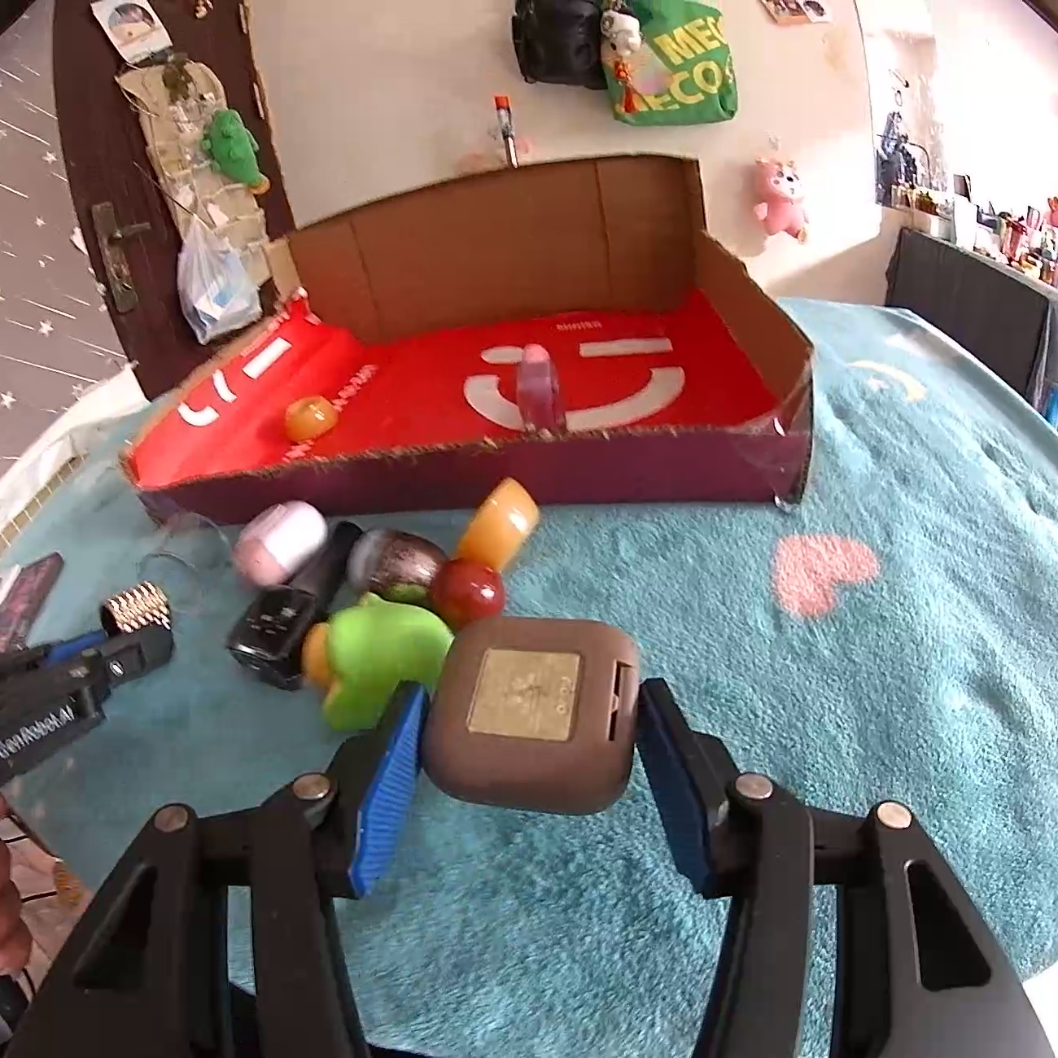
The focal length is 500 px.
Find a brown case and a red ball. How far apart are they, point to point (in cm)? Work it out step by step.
Brown case: at (530, 725), depth ≈ 10.5 cm
Red ball: at (467, 589), depth ≈ 16.3 cm
Offset across the image ≈ 3.4 cm
Depth offset = 16.3 − 10.5 = 5.8 cm
Straight-line distance = √(offset across the image² + depth offset²) = √(3.4² + 5.8²) = 6.7 cm
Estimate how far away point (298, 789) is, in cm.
7.3
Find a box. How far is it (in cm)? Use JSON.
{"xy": [589, 259], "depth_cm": 34.7}
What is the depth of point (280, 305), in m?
0.364
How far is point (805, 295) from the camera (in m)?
1.176
